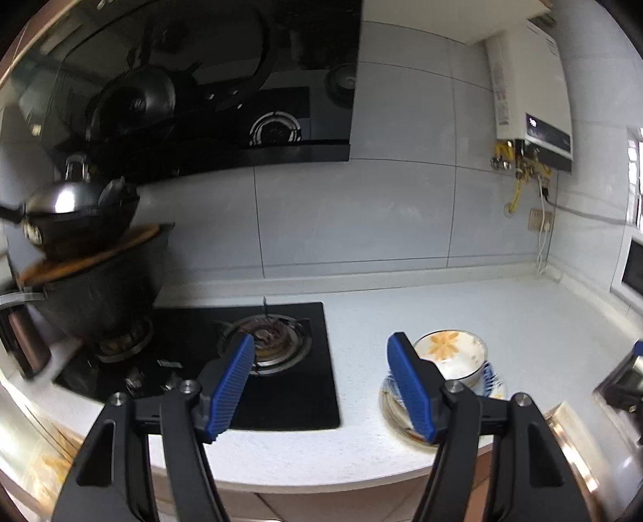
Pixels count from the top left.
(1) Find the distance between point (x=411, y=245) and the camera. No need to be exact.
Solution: 75cm.
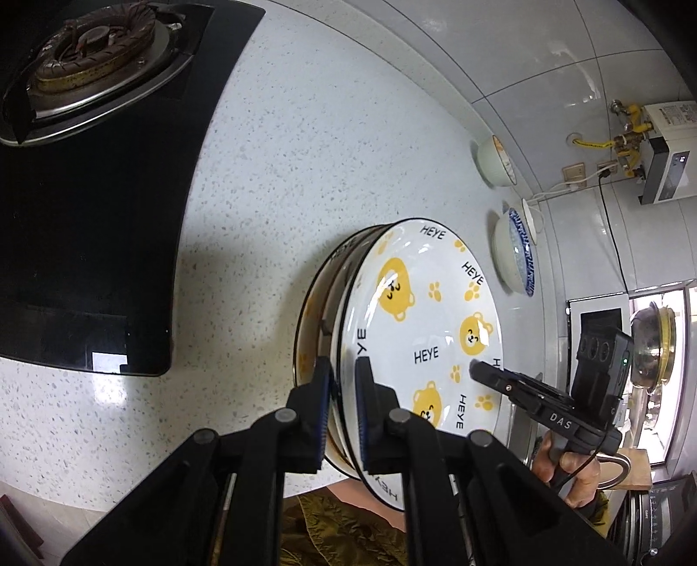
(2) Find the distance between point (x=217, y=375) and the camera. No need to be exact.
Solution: 14cm.
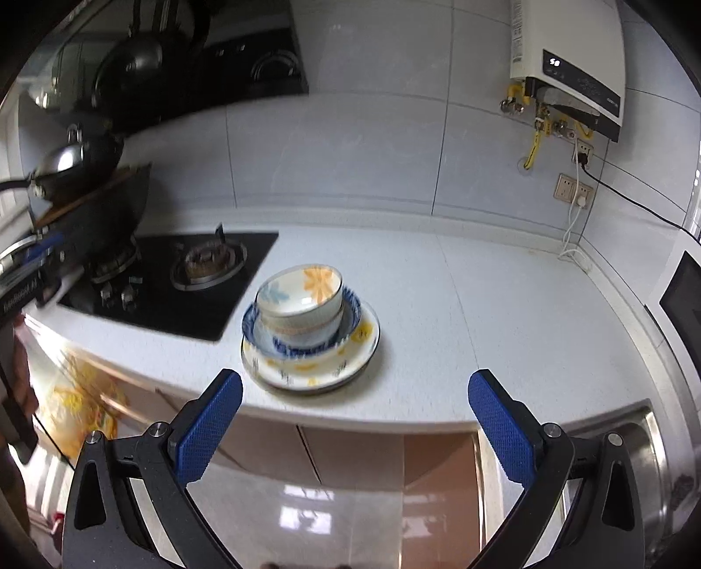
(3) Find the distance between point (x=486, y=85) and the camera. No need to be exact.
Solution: 46cm.
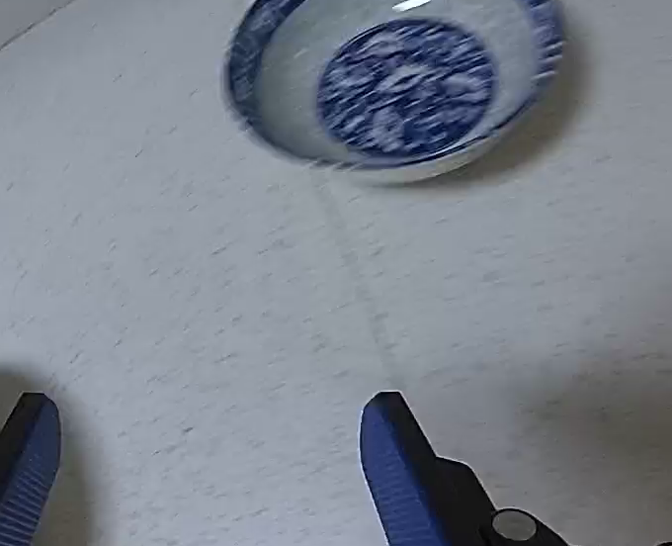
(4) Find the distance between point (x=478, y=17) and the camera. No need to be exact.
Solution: 31cm.
